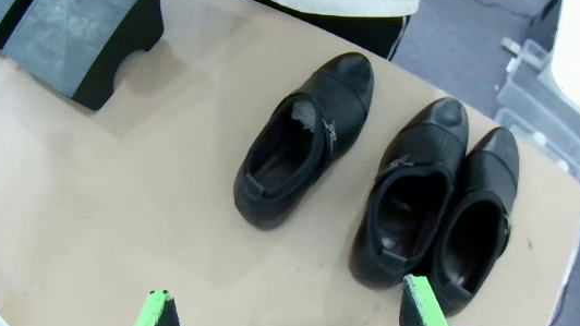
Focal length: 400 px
[request] Check whether the width of the black shoe located at <317, 122> is under 4.6 in.
[reply] Yes.
